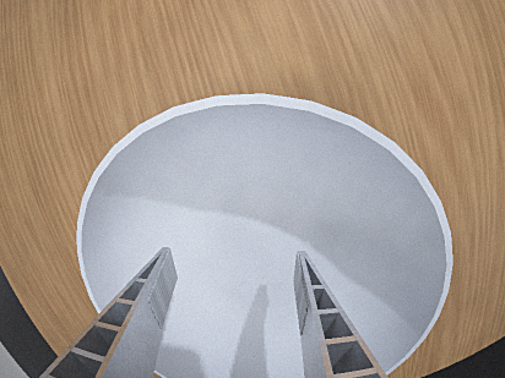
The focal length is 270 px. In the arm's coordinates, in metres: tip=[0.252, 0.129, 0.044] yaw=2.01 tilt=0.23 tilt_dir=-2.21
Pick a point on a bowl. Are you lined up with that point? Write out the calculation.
Bowl: pixel (251, 226)
Where the gripper would land: (245, 233)
Error right in the picture ≈ 0.003 m
Error up in the picture ≈ 0.004 m
Picture right, in the arm's axes = (cos(yaw), sin(yaw)) = (cos(2.01), sin(2.01)) = (-0.425, 0.905)
Picture up, in the arm's axes = (-sin(yaw), cos(yaw)) = (-0.905, -0.425)
Move = error right × picture right + error up × picture up = 0.003 × (-0.425, 0.905) + 0.004 × (-0.905, -0.425) = (-0.005, 0.001) m
New position = tip + move = (0.252, 0.129) + (-0.005, 0.001) = (0.247, 0.130) m
Length of the move = √((-0.005)² + 0.001²) = 0.005 m
Lined up (within 0.02 m)? 0.005 < 0.02, so yes
